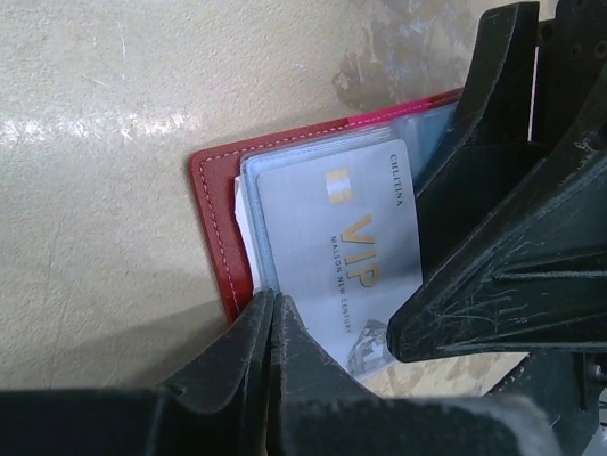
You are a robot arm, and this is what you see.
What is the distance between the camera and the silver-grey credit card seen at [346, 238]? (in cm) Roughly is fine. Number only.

15

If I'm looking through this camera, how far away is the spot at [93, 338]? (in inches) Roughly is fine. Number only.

5

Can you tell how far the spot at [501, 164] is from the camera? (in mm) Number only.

163

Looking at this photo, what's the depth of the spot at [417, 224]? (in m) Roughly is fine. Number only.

0.16

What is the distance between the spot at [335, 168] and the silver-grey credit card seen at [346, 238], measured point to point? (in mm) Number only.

24

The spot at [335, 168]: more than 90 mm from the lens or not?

Yep.

